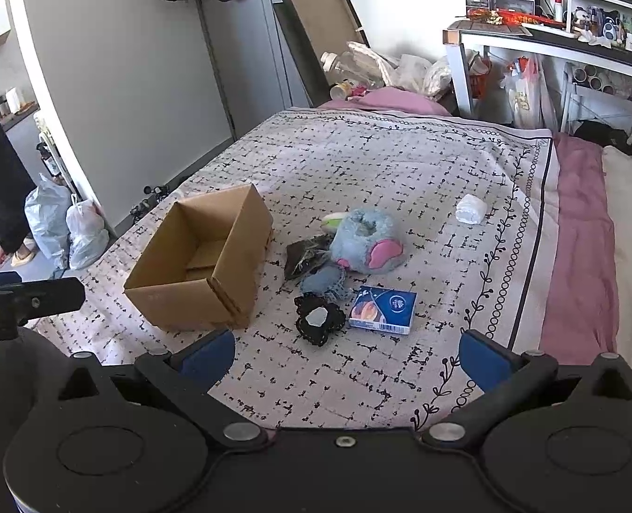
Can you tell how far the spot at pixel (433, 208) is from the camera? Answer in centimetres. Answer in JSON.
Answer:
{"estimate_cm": 52}
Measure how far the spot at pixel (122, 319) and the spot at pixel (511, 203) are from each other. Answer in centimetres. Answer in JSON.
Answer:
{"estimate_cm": 66}
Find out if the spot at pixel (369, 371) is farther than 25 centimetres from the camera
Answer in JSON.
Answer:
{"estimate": true}
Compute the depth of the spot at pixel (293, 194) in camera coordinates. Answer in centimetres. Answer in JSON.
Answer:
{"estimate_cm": 63}
